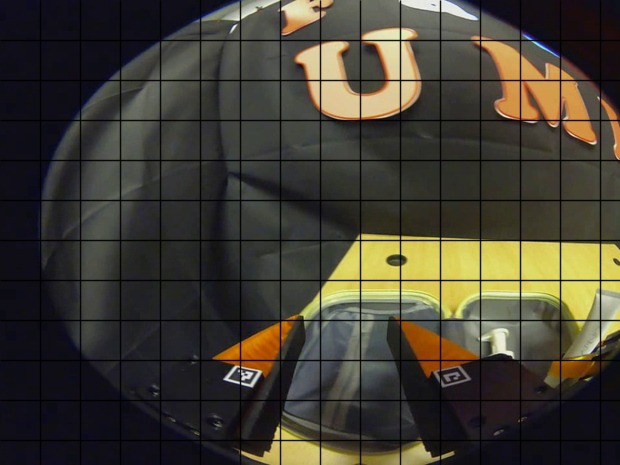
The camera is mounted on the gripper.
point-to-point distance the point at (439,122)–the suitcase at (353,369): 54 cm
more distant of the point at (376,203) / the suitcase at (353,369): the point at (376,203)
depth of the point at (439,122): 32 cm
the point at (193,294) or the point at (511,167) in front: the point at (511,167)
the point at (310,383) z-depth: 20 cm
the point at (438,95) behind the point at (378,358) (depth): 5 cm
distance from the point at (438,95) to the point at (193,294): 92 cm
